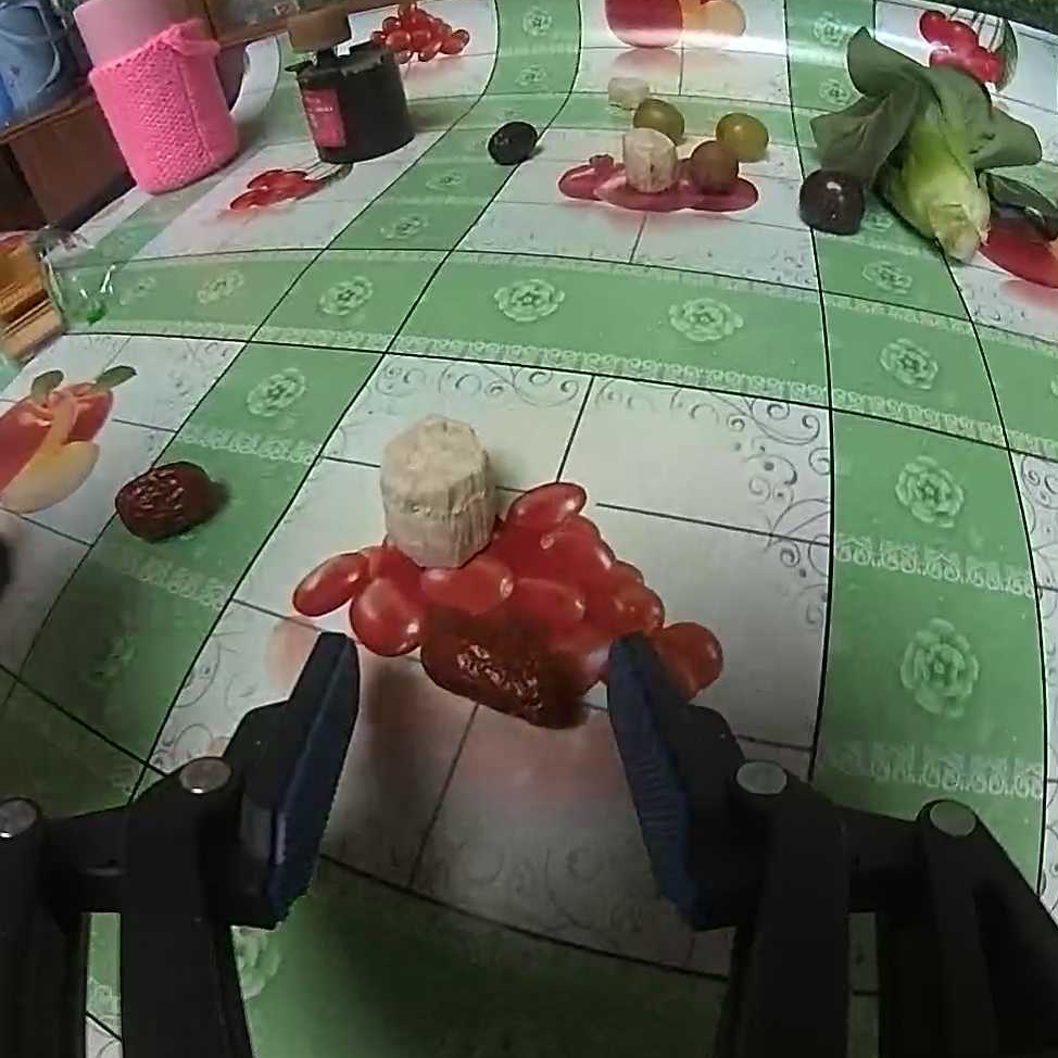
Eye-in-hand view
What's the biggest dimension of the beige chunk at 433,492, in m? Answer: ~0.034 metres
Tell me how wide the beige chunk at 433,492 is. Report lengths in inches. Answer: ~0.9 inches
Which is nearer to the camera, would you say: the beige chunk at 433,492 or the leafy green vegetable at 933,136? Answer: The beige chunk
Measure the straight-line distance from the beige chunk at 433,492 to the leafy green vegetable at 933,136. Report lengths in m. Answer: ~0.243 metres
